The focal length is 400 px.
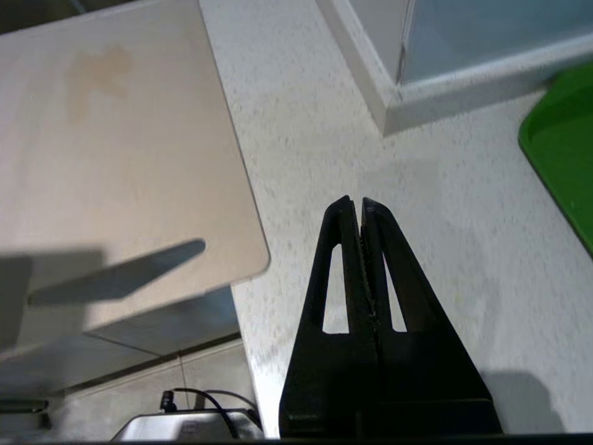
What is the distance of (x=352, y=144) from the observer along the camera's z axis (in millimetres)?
374

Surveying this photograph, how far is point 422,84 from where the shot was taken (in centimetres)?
34.6

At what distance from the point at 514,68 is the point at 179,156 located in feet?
1.048

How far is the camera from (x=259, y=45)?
0.445 meters

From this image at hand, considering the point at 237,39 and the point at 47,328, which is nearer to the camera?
the point at 47,328

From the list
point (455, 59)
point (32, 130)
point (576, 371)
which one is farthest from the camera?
point (32, 130)

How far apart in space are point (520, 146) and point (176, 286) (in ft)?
1.068

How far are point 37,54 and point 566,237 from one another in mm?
571

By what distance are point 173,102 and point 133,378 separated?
91.3cm

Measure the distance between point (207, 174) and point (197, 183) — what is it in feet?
0.042

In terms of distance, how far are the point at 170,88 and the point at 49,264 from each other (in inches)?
8.10

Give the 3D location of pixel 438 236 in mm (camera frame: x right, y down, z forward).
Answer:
(118, 12, 326)

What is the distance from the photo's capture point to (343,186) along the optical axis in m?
0.355

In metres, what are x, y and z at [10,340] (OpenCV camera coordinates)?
(-0.222, 0.092, 0.321)

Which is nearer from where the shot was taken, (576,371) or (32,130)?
(576,371)

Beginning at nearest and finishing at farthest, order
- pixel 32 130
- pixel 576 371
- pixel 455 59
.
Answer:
pixel 576 371
pixel 455 59
pixel 32 130

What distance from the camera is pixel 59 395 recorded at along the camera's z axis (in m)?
1.066

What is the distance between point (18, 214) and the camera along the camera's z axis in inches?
14.52

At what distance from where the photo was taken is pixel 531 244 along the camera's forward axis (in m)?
0.314

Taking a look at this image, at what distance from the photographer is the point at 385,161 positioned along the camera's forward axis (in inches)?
14.24

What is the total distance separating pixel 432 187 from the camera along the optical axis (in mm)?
345

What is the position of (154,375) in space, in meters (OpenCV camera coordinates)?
(-0.376, 0.407, 1.079)

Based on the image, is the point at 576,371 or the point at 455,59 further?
the point at 455,59
